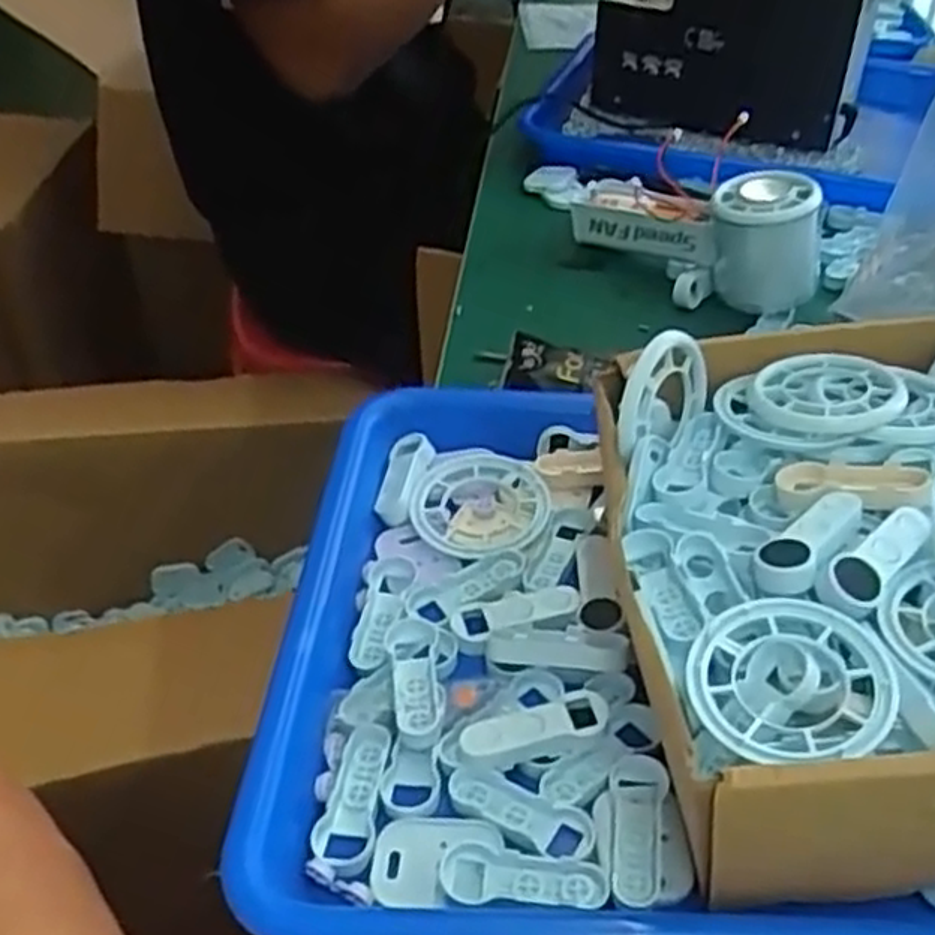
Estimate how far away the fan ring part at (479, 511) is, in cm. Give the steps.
Edges: (408, 507), (551, 506)
Actual size ≈ 6.0 cm
Apparent size = sqrt((551 - 408)^2 + (507 - 506)^2) = 143 px
Focal length ≈ 1000 px
Depth = focal length * actual size / apparent size = 1000 * 6.0 / 143 = 42.0 cm
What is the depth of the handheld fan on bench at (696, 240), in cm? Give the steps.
Edges: (526, 189), (823, 191)
Actual size ≈ 17.4 cm
Apparent size = sqrt((823 - 526)^2 + (191 - 189)^2) = 297 px
Depth = focal length * actual size / apparent size = 1000 * 17.4 / 297 = 58.6 cm
